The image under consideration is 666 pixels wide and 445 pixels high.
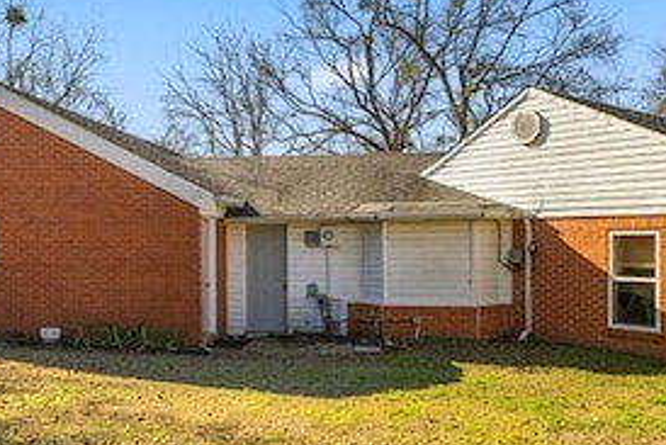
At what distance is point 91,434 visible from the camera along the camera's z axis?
7353 mm

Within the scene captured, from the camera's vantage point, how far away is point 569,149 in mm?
13396

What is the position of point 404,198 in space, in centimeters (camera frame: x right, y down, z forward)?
(140, -46, 1499)

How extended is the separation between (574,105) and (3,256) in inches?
419

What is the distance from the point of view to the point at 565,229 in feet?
44.2

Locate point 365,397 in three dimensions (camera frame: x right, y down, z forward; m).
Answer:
(0.40, 2.17, 9.30)

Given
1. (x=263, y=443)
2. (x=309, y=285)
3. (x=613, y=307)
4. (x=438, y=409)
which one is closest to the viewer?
(x=263, y=443)

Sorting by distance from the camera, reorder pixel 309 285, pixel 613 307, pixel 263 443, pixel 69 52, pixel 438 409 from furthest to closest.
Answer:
pixel 69 52
pixel 309 285
pixel 613 307
pixel 438 409
pixel 263 443

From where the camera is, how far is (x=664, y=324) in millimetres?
12251

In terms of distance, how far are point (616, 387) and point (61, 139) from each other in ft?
33.4

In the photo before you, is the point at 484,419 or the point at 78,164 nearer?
the point at 484,419

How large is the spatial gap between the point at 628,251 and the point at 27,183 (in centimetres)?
1067

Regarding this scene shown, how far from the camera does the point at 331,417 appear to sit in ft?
27.0

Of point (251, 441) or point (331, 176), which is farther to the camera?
point (331, 176)

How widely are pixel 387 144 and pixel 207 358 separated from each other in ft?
67.8

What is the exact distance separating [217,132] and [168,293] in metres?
23.0

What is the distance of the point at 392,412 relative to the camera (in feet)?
27.9

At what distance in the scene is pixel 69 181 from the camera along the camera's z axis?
542 inches

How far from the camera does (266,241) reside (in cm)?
1563

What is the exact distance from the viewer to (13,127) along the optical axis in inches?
546

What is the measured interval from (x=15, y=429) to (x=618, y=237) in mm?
9806

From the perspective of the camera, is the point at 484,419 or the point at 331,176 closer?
the point at 484,419

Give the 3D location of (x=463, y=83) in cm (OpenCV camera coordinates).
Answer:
(526, -559, 3116)
